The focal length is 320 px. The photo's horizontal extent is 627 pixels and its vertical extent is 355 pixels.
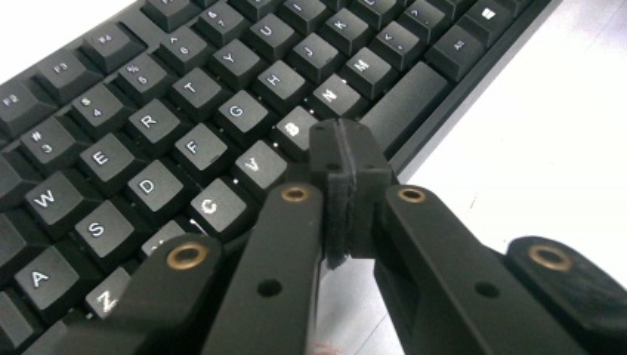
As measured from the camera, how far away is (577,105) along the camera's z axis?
14.3cm

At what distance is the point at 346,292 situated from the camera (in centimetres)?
11.1

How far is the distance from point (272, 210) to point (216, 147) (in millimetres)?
49

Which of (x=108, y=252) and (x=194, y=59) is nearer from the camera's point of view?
(x=108, y=252)

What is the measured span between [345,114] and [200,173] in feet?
0.177

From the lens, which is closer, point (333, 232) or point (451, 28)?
point (333, 232)

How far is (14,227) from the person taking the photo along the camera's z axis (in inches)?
3.73

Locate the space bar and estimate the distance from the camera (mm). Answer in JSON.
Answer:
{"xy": [404, 95], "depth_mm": 120}

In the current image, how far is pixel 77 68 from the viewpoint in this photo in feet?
0.377

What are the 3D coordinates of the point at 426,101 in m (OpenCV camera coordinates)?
(0.042, -0.029, 0.120)

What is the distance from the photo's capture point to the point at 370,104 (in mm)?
121

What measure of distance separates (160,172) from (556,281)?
0.341 feet

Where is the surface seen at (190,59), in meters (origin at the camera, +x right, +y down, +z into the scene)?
(-0.046, -0.044, 0.119)

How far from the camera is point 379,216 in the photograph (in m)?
0.075

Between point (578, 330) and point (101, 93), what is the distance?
14.0cm

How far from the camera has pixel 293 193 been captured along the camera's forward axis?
74mm

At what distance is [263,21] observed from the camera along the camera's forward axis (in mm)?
127

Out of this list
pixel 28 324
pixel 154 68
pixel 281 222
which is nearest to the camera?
pixel 281 222
